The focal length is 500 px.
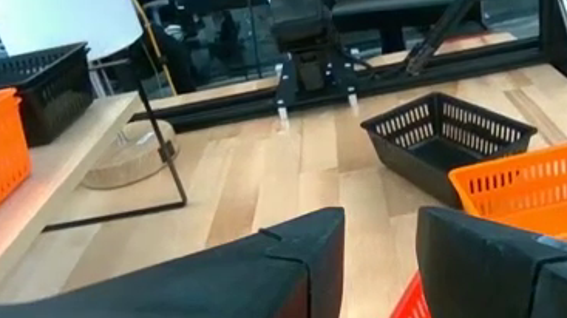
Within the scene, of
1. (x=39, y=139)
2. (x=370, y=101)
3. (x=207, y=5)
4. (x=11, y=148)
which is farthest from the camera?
(x=207, y=5)

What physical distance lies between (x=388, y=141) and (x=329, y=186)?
83mm

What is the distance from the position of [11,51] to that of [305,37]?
35.8 cm

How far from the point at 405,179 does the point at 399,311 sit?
245 mm

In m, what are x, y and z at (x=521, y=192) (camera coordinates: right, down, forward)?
(0.210, 0.030, 0.422)

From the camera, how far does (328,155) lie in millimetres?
621

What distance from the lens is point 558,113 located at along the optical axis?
570mm

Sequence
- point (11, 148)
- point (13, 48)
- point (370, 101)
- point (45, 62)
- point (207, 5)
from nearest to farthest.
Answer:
point (11, 148) → point (45, 62) → point (13, 48) → point (370, 101) → point (207, 5)

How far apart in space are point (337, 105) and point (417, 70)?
13.1cm

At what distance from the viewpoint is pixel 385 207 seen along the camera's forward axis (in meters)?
0.503

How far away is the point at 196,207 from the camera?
58.9 cm

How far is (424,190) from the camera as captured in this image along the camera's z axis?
0.510m

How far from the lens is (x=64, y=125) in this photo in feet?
1.508

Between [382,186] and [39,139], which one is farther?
[382,186]

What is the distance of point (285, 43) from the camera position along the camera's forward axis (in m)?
0.700

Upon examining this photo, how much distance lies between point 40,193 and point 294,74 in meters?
0.498

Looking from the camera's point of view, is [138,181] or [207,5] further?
[207,5]

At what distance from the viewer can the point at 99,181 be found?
681 mm

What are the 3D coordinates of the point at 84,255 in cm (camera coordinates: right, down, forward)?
(-21.1, 10.3, 56.0)

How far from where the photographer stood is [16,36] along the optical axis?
0.595m

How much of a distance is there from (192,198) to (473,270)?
1.808 feet

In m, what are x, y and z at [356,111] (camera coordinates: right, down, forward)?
(0.105, -0.067, 0.708)
